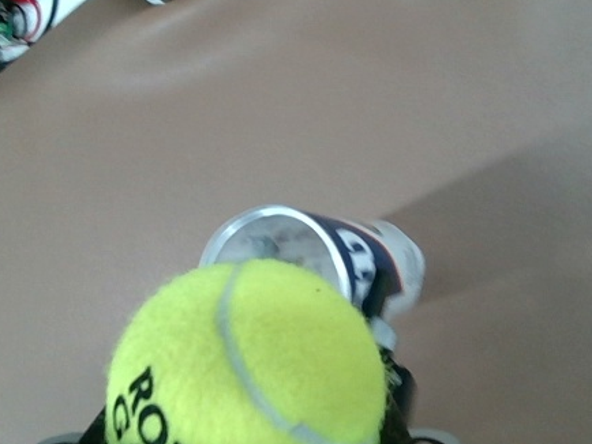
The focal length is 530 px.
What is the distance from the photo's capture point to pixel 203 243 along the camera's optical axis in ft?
1.577

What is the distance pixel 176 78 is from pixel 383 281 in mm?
309

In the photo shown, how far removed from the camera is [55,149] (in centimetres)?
53.4

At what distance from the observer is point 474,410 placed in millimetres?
406

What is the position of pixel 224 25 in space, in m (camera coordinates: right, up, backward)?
(-0.063, 0.174, -0.459)

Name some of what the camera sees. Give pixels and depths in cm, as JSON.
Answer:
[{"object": "ball", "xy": [246, 402], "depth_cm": 10.3}]

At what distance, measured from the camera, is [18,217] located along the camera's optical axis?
0.555 metres

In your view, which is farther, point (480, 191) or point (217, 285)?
point (480, 191)

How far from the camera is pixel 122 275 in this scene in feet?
1.684

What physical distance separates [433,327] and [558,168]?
0.151 meters

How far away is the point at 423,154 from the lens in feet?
1.347

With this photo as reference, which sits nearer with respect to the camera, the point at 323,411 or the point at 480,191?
the point at 323,411

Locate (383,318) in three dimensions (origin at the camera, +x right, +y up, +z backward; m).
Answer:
(0.045, -0.049, -0.275)

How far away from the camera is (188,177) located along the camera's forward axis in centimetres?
48.2

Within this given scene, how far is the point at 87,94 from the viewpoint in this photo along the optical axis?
0.514m

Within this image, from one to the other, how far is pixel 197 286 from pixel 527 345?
1.120 ft

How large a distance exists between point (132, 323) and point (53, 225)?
472 mm

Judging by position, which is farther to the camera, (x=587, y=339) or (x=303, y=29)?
(x=303, y=29)
